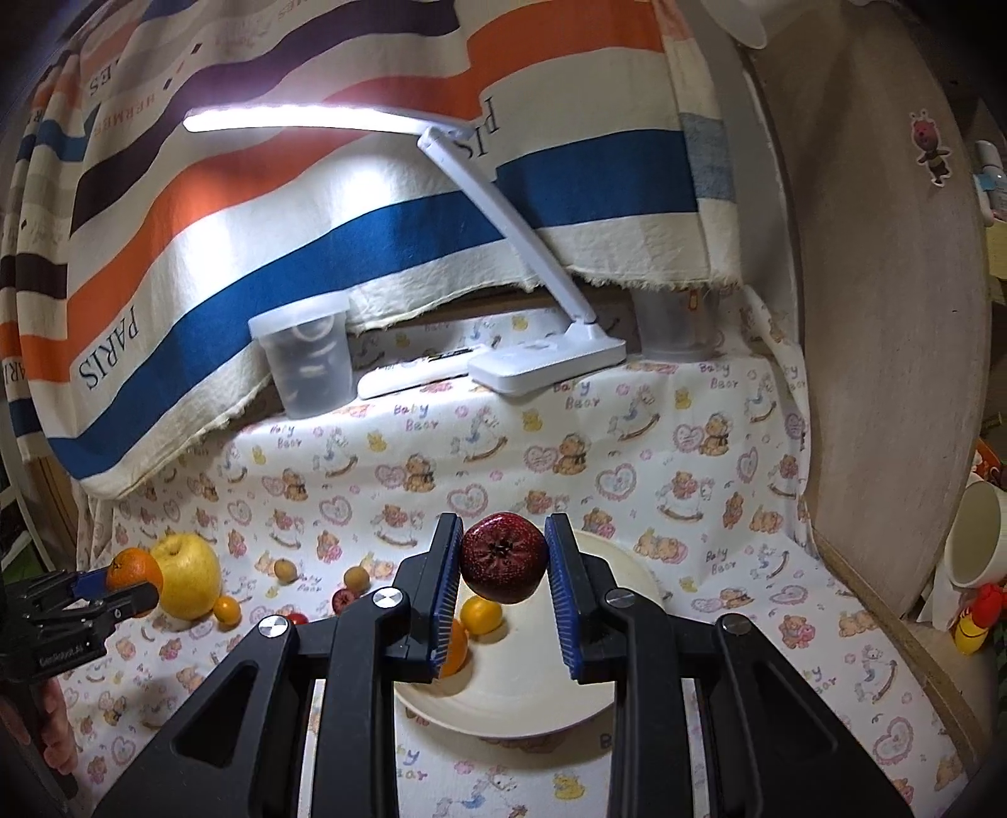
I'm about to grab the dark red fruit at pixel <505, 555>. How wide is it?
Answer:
1.0 in
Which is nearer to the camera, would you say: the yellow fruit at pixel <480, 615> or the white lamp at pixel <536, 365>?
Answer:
The yellow fruit
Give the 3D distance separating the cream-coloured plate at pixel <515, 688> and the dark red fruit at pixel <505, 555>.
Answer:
6.1 in
